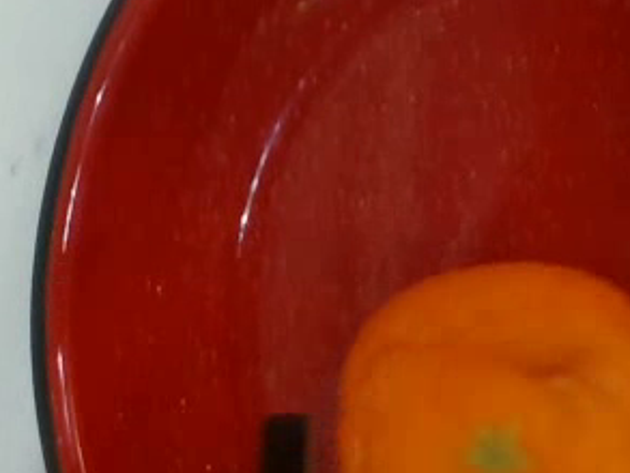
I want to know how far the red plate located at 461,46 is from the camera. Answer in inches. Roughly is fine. 11 inches
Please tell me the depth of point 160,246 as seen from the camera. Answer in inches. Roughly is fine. 11 inches
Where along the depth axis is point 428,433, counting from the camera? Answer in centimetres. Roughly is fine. 23 centimetres
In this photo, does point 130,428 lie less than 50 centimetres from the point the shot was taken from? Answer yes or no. yes
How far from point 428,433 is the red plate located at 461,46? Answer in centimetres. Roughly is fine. 8 centimetres
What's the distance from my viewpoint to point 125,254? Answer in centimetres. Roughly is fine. 26 centimetres
